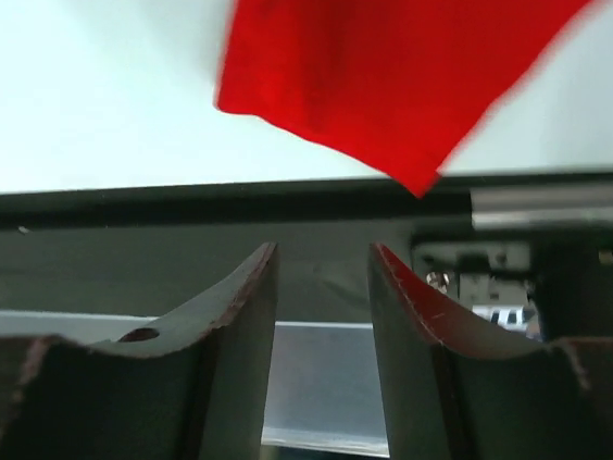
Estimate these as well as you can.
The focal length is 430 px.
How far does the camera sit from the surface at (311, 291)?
That's 12.4in.
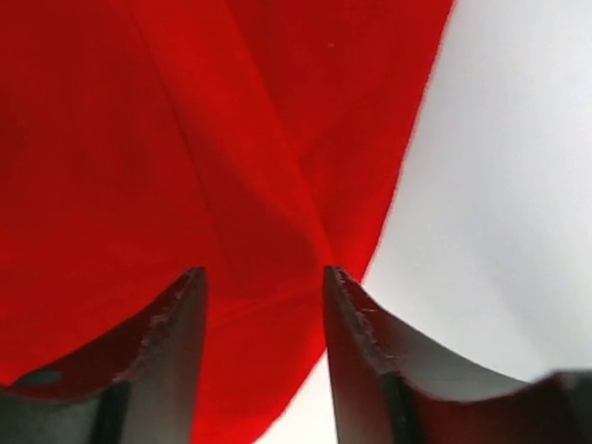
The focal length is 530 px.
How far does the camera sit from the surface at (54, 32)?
That's 5.7in.
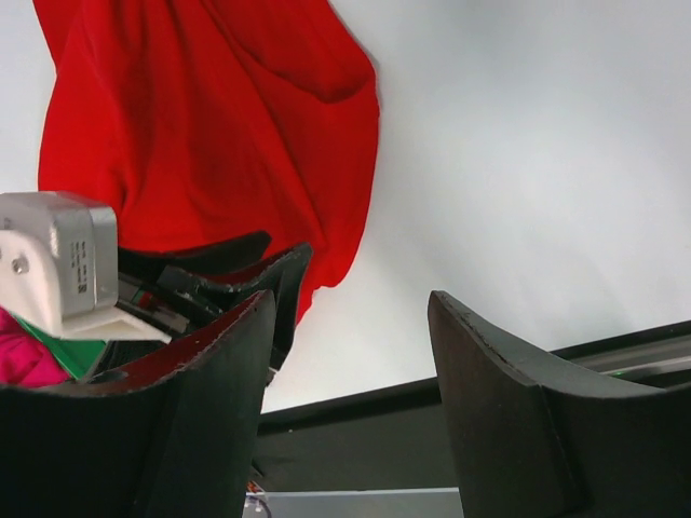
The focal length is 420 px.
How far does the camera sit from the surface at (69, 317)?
That's 6.5in.
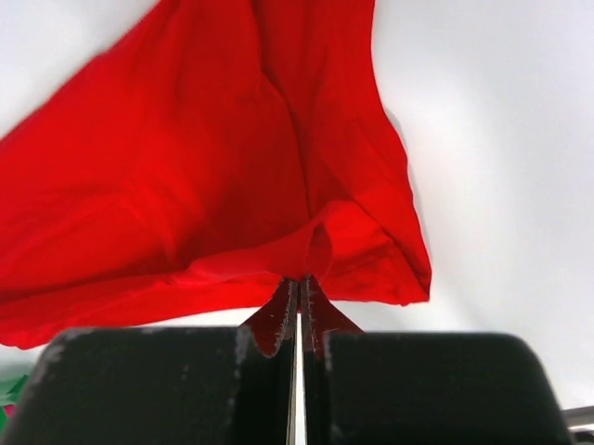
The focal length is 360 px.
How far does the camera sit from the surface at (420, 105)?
That's 10.4in.
